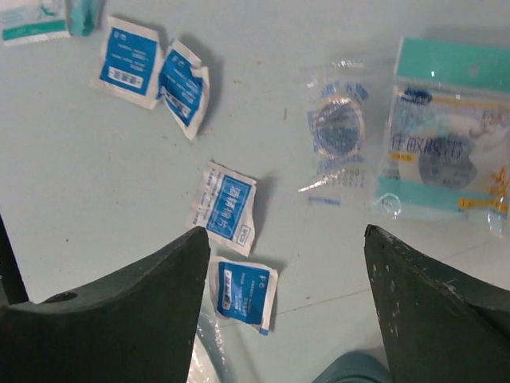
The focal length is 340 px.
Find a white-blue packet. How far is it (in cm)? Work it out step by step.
Location: (131, 60)
Opposite edges: (122, 97), (141, 27)
Span in pixels = sqrt((141 - 122)^2 + (97 - 27)^2) = 73 px
Real span ≈ 4.8 cm
Distance = focal length * real span / span in pixels = 340 * 4.8 / 73 = 22.4 cm
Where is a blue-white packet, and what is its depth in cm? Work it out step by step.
Location: (243, 281)
Opposite edges: (210, 290), (273, 301)
Span in pixels = sqrt((273 - 210)^2 + (301 - 290)^2) = 64 px
Real span ≈ 4.4 cm
Distance = focal length * real span / span in pixels = 340 * 4.4 / 64 = 23.4 cm
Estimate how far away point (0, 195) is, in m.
0.27
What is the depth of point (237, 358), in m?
0.24
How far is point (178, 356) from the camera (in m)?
0.11
